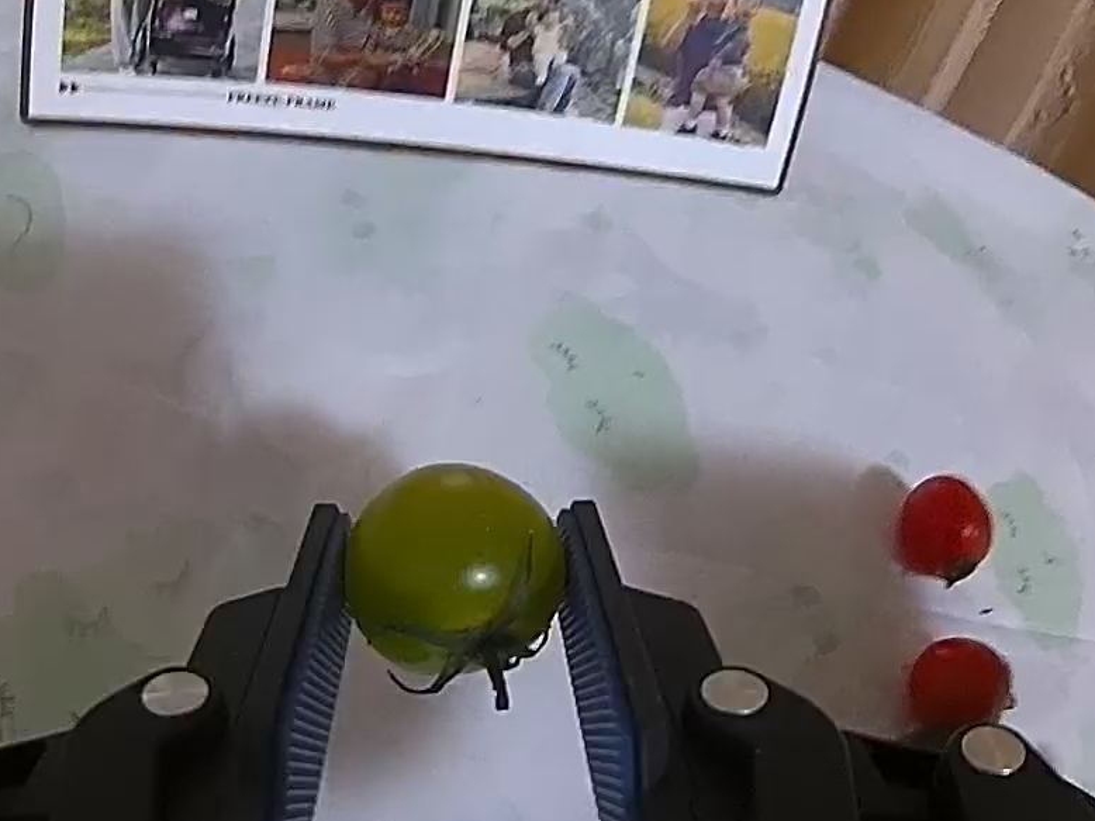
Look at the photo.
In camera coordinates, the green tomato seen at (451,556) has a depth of 10.3 centimeters.
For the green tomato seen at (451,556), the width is 2.8 centimeters.
